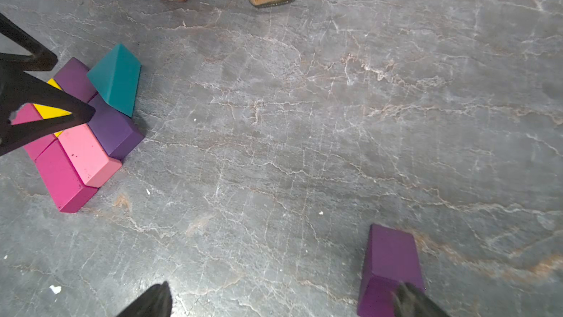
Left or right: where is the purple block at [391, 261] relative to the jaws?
Right.
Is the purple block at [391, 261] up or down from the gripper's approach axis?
Down.
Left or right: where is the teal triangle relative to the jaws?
Left.
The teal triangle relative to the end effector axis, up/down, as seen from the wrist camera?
Up 53 millimetres.
